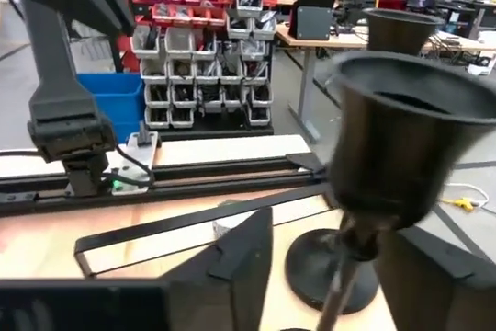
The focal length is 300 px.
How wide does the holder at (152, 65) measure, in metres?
Around 0.158 metres.

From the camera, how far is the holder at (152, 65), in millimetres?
Around 1868 millimetres.

